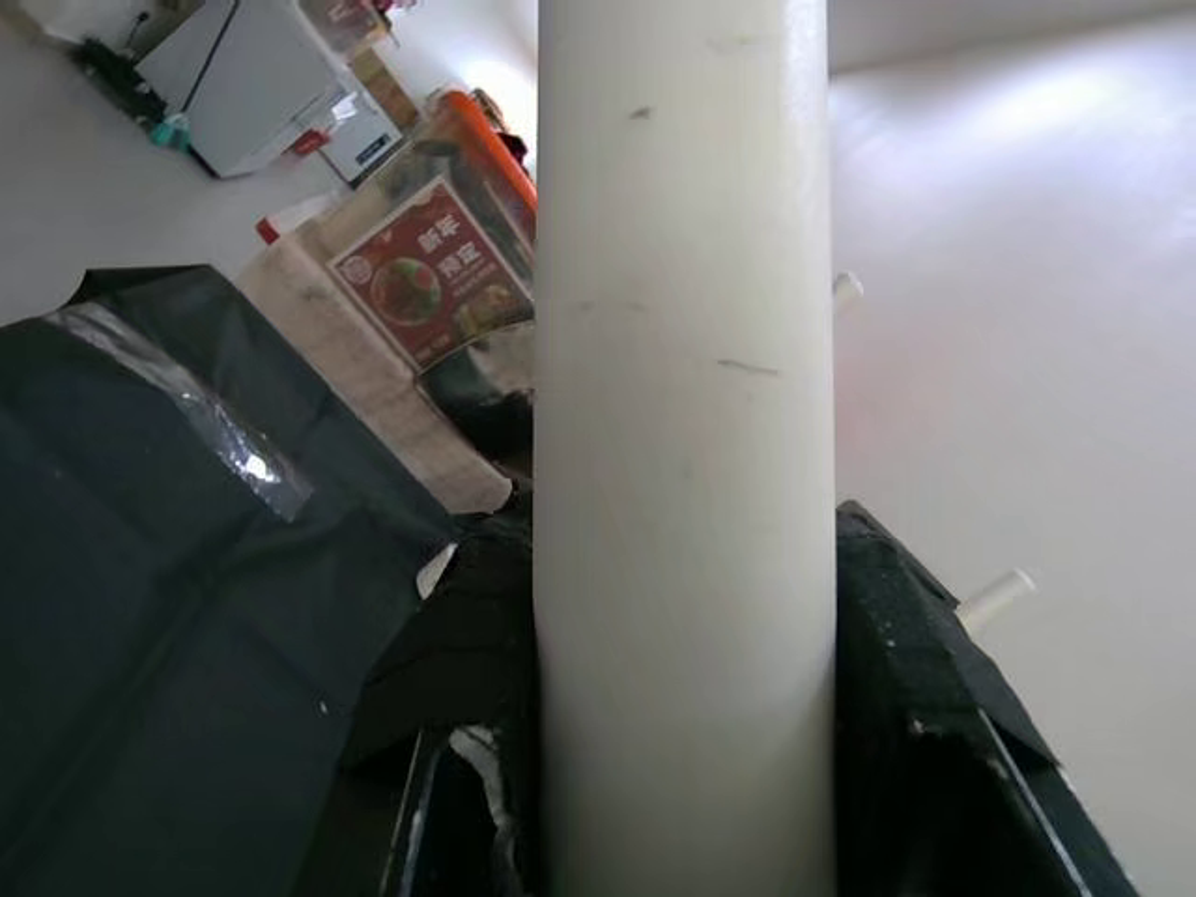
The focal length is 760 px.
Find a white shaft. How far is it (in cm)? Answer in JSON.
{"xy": [686, 458], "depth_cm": 6.2}
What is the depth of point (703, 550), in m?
0.061
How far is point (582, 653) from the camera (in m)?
0.064
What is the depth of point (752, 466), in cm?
6.2
